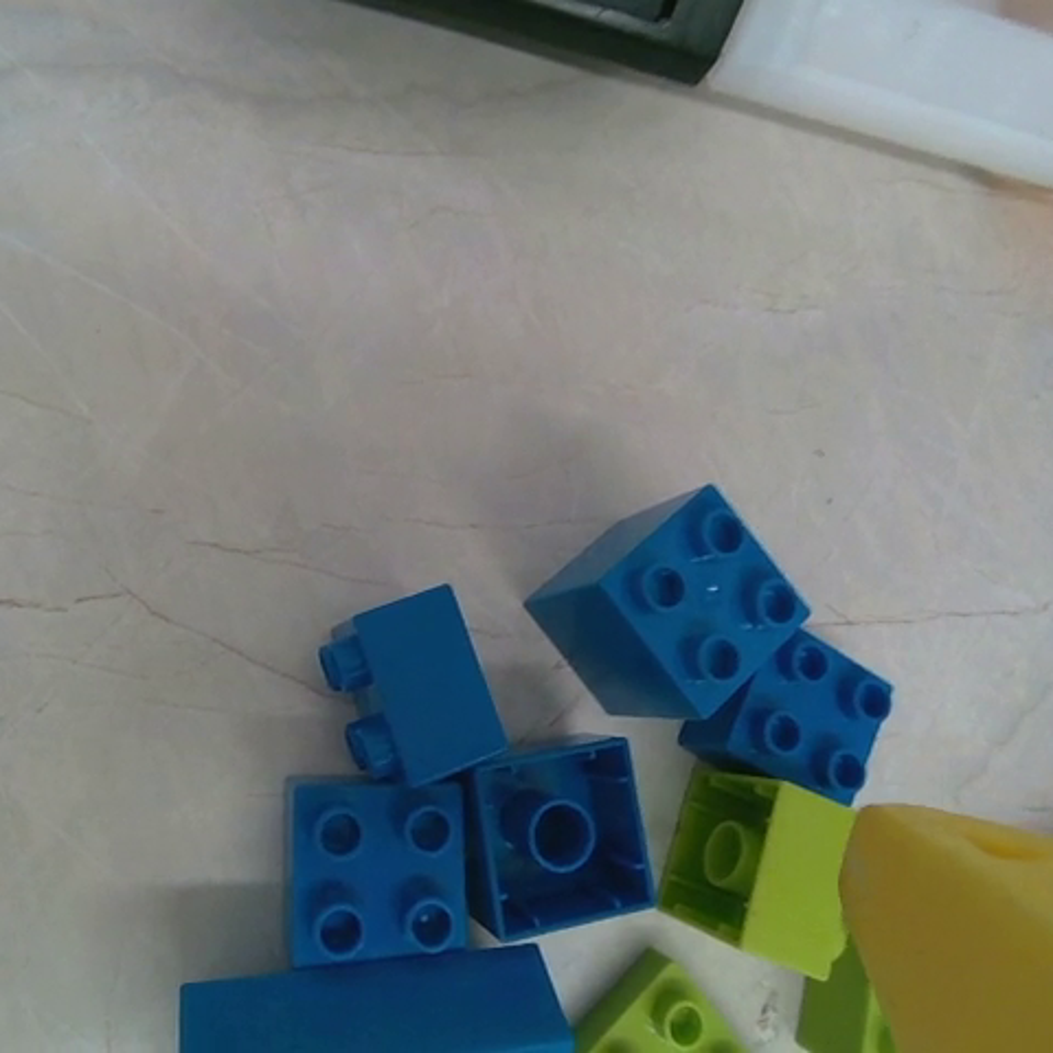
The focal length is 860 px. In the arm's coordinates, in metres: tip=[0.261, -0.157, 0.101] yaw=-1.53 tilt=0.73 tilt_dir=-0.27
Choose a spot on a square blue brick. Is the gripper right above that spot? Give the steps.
Square blue brick: at (376, 845)
Where the gripper would land: (313, 807)
Error right in the image ≈ 0.012 m
Error up in the image ≈ -0.006 m
Image right, in the arm's axes = (cos(yaw), sin(yaw)) = (cos(-1.53), sin(-1.53)) = (0.041, -0.999)
Image up, in the arm's axes = (-sin(yaw), cos(yaw)) = (0.999, 0.041)
Move = error right × image right + error up × image up = 0.012 × (0.041, -0.999) + (-0.006) × (0.999, 0.041) = (-0.006, -0.012) m
New position = tip + move = (0.261, -0.157) + (-0.006, -0.012) = (0.255, -0.169) m
Distance to move = √((-0.006)² + (-0.012)²) = 0.013 m
Lined up (within 0.02 m)? 0.013 < 0.02, so yes
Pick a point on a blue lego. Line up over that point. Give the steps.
Blue lego: at (404, 657)
Where the gripper would land: (313, 807)
Error right in the image ≈ 0.014 m
Error up in the image ≈ 0.025 m
Image right, in the arm's axes = (cos(yaw), sin(yaw)) = (cos(-1.53), sin(-1.53)) = (0.041, -0.999)
Image up, in the arm's axes = (-sin(yaw), cos(yaw)) = (0.999, 0.041)
Move = error right × image right + error up × image up = 0.014 × (0.041, -0.999) + 0.025 × (0.999, 0.041) = (0.026, -0.013) m
New position = tip + move = (0.261, -0.157) + (0.026, -0.013) = (0.287, -0.170) m
Distance to move = √(0.026² + (-0.013)²) = 0.029 m
Lined up before the move (within 0.02 m)? 0.029 ≥ 0.02, so no
